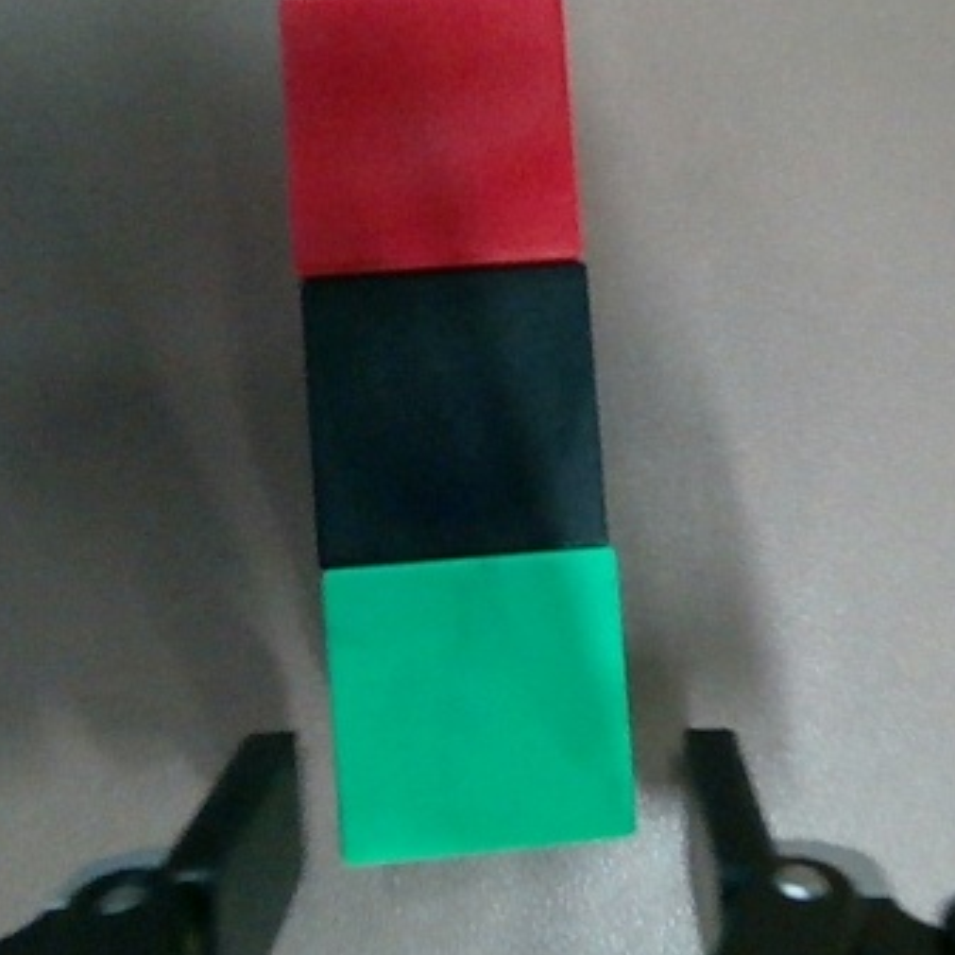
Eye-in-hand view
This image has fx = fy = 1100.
For the tool tip to get to the red cube at [429, 120], move it 5 millimetres left, 93 millimetres up and 28 millimetres back.
The lateral and vertical move bringing the gripper in line with the black cube at [454, 412] is 2 millimetres left and 60 millimetres up.
The Euclidean distance from the gripper fingertips to the green cube at [477, 709] is 46 millimetres.
The black cube at [454, 412] lies at roughly 125 millimetres from the camera.
